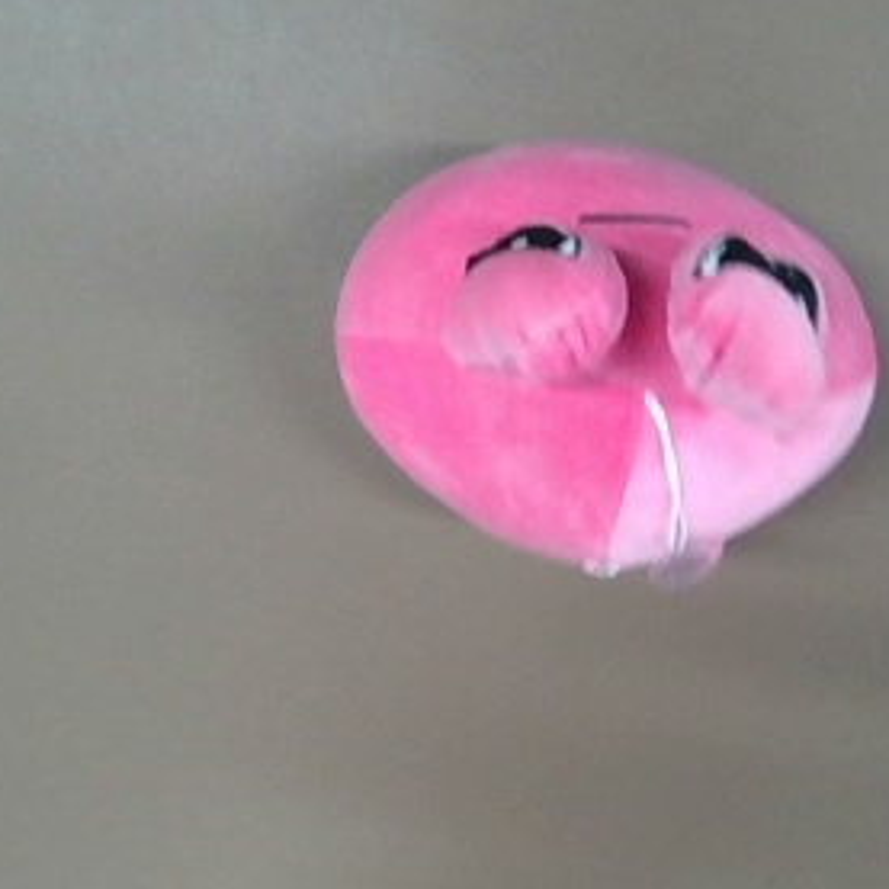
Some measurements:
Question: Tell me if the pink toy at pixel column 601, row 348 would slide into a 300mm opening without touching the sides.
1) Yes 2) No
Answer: 1) Yes

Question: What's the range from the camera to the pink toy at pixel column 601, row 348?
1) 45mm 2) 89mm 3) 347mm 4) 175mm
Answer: 3) 347mm

